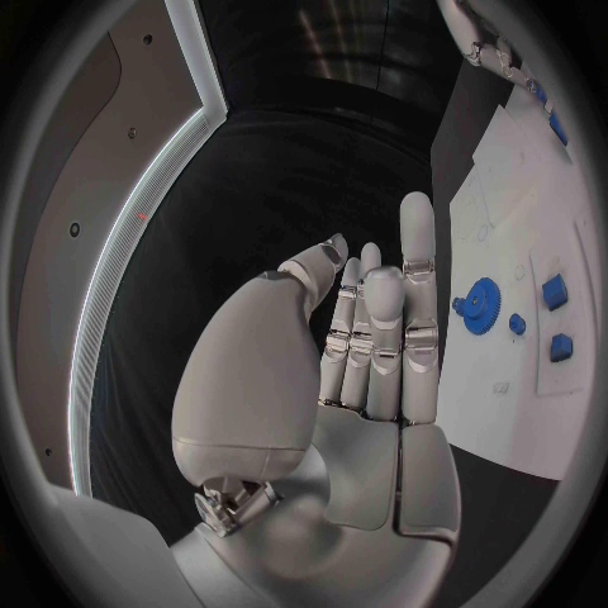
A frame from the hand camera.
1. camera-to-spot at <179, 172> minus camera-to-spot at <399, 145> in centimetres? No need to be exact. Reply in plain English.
The camera's distance to the spot at <179, 172> is greater than its distance to the spot at <399, 145> by 21 cm.
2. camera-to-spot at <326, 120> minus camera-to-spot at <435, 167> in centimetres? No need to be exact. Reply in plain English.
The camera's distance to the spot at <326, 120> is greater than its distance to the spot at <435, 167> by 39 cm.
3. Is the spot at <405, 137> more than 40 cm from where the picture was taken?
Yep
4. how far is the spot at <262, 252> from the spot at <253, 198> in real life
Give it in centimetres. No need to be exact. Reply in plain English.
The distance of the spot at <253, 198> from the spot at <262, 252> is about 26 cm.
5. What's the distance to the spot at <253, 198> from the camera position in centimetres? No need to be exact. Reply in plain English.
In this image, the depth of the spot at <253, 198> is roughly 73 cm.
